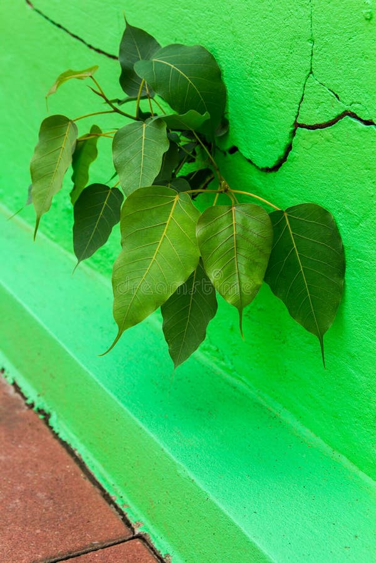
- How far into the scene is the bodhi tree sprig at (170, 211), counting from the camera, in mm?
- About 700 mm from the camera.
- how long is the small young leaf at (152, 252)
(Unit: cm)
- About 12.4 cm, I think.
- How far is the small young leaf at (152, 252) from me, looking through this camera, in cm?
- The small young leaf at (152, 252) sits about 69.3 cm away.
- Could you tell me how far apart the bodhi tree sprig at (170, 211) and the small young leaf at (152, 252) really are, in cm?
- Close to 3.4 cm.
